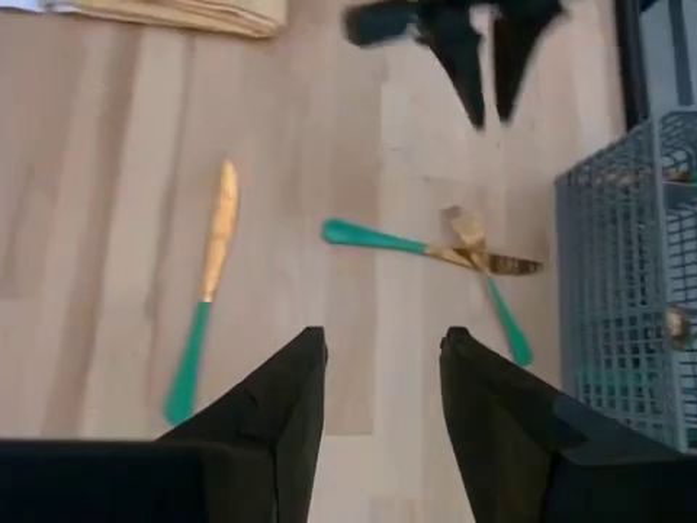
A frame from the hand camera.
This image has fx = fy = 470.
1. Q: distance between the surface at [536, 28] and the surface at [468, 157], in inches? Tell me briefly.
approx 7.7 inches
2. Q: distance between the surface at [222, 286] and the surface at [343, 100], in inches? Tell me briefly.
approx 8.7 inches
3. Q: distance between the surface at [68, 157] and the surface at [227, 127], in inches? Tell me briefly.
approx 5.4 inches
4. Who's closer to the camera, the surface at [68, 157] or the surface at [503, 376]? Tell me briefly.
Looks like the surface at [503, 376].
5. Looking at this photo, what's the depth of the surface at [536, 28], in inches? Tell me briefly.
I'd say 11.8 inches.
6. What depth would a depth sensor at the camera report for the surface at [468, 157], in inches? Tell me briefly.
Roughly 19.3 inches.
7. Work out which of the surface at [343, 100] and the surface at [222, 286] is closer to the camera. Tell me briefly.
Pretty sure it's the surface at [222, 286].
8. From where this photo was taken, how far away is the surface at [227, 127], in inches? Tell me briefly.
About 17.0 inches.
